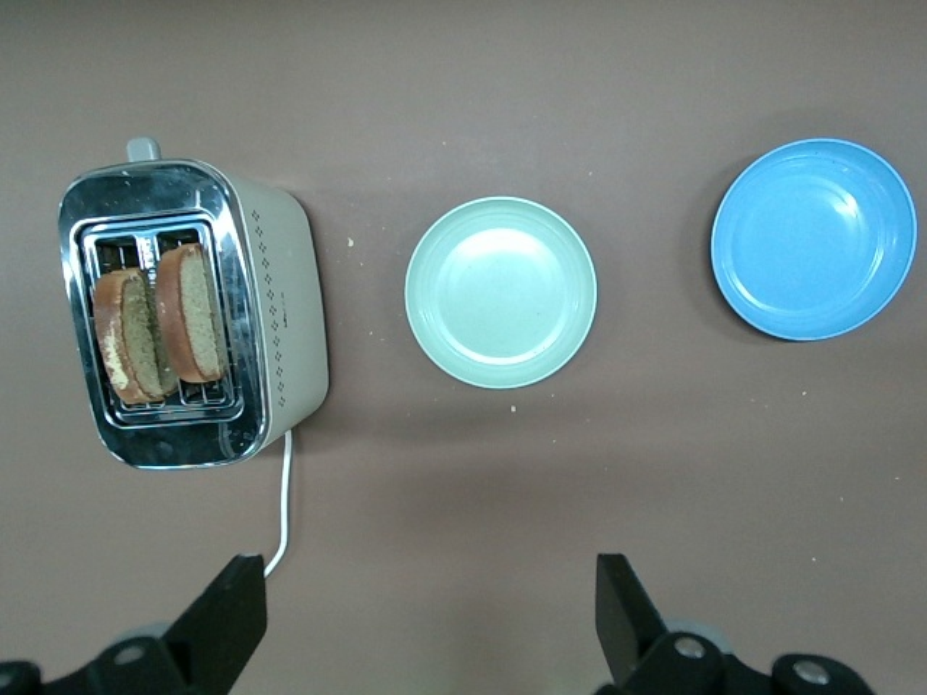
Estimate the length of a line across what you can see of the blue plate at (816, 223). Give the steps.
Actual span ≈ 19.8 cm
Edge pixels: (814, 139), (814, 339)
Apparent span = 339 − 139 = 200 px
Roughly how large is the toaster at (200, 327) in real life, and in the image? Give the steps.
Actual span ≈ 24.6 cm
Edge pixels: (170, 159), (225, 464)
Apparent span = √((225 − 170)² + (464 − 159)²) = 310 px
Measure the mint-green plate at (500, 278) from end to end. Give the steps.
Actual span ≈ 19.8 cm
Edge pixels: (501, 197), (501, 387)
Apparent span = 387 − 197 = 190 px
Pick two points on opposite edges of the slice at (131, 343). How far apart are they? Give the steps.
Actual span ≈ 10.1 cm
Edge pixels: (110, 272), (149, 401)
Apparent span = √((149 − 110)² + (401 − 272)²) = 135 px
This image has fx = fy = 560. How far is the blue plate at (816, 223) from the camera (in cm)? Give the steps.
Depth = focal length × actual span / apparent span = 560 × 19.8 / 200 = 55.4 cm
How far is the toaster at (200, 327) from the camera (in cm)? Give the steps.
Depth = focal length × actual span / apparent span = 560 × 24.6 / 310 = 44.4 cm
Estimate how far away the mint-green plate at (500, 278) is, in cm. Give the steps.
Depth = focal length × actual span / apparent span = 560 × 19.8 / 190 = 58.4 cm
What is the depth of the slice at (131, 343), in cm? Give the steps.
Depth = focal length × actual span / apparent span = 560 × 10.1 / 135 = 41.9 cm
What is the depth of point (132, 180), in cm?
43.2
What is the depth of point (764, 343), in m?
0.595
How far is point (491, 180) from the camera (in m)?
0.591
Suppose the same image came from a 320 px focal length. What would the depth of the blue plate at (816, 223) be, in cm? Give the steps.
Depth = focal length × actual span / apparent span = 320 × 19.8 / 200 = 31.7 cm
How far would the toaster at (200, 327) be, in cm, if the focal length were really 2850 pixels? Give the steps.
Depth = focal length × actual span / apparent span = 2850 × 24.6 / 310 = 226.2 cm
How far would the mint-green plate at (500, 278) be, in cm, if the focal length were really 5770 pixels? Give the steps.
Depth = focal length × actual span / apparent span = 5770 × 19.8 / 190 = 601.3 cm
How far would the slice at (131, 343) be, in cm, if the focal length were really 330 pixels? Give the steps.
Depth = focal length × actual span / apparent span = 330 × 10.1 / 135 = 24.7 cm
